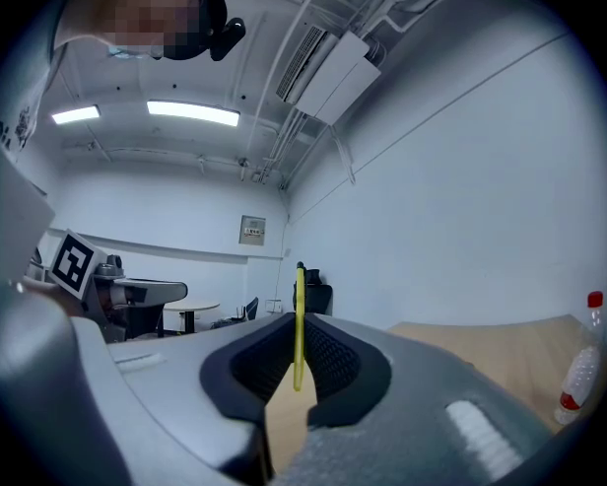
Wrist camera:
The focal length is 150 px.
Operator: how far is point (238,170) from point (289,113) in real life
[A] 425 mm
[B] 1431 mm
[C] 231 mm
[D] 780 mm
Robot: B
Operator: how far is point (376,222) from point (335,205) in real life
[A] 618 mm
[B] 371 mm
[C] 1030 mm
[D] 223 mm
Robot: A
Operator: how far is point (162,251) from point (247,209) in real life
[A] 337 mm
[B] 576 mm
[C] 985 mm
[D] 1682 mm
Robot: D
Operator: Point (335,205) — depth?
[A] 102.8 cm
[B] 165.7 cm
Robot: B
